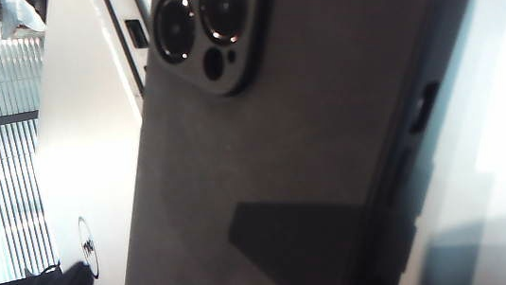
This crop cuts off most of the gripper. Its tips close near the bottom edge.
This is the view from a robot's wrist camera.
1. How far in front of the end effector tip, along its axis, is the phone at (309, 4)?
0.017 m.
2. Which way, and how far, should the hand shift sideways to be centered on the phone at (309, 4)?
0.017 m to the right.
